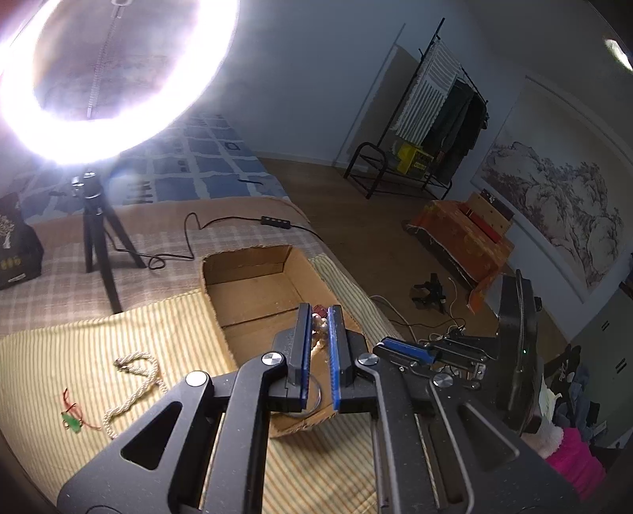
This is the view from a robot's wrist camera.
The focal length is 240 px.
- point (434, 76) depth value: 1.40 meters
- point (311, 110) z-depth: 1.64 meters
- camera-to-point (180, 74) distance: 0.16 meters
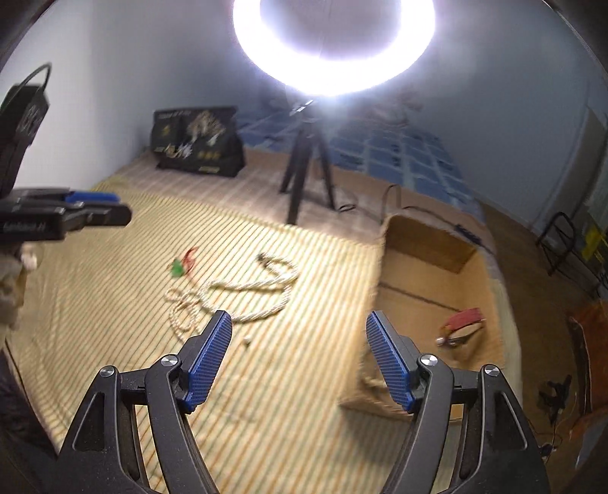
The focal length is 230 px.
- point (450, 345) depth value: 0.24 meters
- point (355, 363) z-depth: 0.19 meters
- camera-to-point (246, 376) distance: 0.21 meters
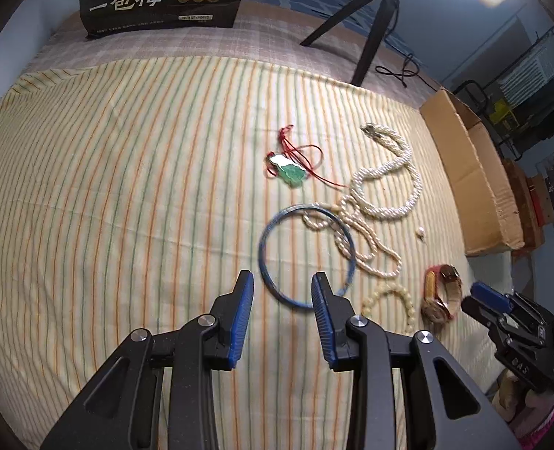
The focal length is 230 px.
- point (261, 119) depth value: 0.18 meters
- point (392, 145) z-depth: 0.22 meters
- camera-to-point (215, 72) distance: 0.18 meters
